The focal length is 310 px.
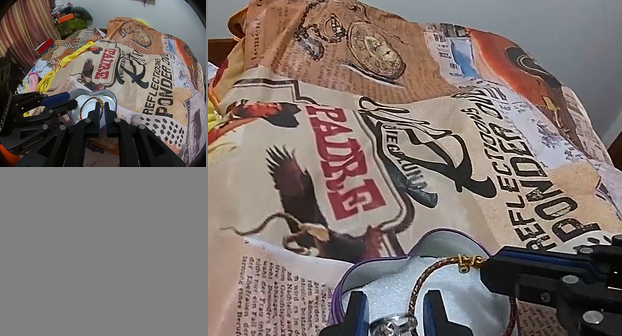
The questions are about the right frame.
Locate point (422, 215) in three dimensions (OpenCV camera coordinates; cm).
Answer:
(0.6, 3.4, 22.3)

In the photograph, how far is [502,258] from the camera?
0.447 feet

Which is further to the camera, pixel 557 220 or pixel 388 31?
pixel 388 31

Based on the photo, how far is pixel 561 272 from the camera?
114mm

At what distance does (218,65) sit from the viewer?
0.680 m

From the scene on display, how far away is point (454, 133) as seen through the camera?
31.0cm

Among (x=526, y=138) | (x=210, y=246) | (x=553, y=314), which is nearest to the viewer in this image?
(x=210, y=246)

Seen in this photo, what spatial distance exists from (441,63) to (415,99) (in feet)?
0.662

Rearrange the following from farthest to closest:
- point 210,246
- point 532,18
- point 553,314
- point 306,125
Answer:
point 532,18, point 306,125, point 553,314, point 210,246

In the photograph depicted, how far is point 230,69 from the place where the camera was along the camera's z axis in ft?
1.512

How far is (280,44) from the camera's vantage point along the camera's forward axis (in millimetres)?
398

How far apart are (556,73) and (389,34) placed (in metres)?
1.407

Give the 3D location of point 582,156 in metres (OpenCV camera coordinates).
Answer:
(0.203, -0.022, 0.336)

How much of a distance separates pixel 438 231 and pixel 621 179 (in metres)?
0.373

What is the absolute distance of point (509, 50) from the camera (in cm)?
74.4

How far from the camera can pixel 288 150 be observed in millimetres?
213

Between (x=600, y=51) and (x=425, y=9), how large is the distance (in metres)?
1.103

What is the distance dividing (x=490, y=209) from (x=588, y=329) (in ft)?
0.587

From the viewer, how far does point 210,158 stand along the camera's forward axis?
0.597ft

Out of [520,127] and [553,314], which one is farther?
[520,127]

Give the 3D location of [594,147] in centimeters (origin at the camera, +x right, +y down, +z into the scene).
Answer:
(38.8, -6.1, 58.8)

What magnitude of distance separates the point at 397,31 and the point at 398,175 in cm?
54.1

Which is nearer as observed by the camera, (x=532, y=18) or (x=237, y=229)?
(x=237, y=229)
